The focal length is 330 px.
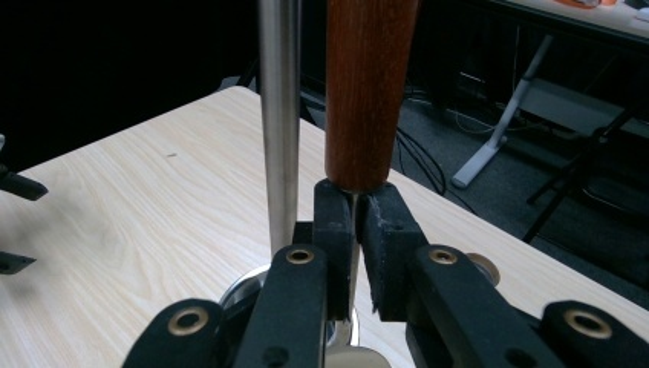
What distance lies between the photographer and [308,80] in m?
2.265

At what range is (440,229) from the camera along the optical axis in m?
0.450

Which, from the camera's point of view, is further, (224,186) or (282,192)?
(224,186)

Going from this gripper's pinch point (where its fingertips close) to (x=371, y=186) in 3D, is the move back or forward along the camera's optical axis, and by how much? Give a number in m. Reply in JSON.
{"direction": "back", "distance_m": 0.018}

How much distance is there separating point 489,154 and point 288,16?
1.892 m

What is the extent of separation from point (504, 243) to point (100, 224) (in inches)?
20.53

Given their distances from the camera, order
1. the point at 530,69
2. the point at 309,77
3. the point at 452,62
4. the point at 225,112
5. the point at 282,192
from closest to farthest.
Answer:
the point at 282,192 → the point at 225,112 → the point at 530,69 → the point at 452,62 → the point at 309,77

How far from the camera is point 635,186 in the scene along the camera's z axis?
0.909 meters

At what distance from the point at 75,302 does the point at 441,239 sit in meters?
0.425

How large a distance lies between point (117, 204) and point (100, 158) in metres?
0.110

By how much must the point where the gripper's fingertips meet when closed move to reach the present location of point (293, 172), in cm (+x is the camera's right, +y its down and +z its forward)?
(-2.6, -1.3, 7.2)

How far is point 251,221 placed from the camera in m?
0.435

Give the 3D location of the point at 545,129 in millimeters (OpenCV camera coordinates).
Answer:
(1352, -330, 2016)

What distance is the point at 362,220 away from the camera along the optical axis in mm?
99

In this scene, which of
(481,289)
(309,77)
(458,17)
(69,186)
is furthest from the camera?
(309,77)

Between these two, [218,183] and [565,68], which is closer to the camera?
[218,183]

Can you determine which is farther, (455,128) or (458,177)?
(455,128)

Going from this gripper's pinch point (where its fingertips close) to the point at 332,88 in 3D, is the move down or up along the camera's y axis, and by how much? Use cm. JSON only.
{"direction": "up", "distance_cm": 3.0}

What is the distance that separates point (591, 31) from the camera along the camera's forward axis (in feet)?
2.787

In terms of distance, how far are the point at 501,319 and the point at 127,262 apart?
41.7 centimetres

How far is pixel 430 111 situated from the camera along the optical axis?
2.177 meters

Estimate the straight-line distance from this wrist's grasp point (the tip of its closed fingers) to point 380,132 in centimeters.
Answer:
3.4

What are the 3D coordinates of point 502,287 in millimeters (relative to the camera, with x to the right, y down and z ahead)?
(211, 122, 391)

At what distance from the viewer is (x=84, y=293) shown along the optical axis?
0.349 metres

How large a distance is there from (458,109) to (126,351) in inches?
89.76

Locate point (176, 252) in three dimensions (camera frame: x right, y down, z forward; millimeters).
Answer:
(-175, 81, 393)

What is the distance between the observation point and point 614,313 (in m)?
0.378
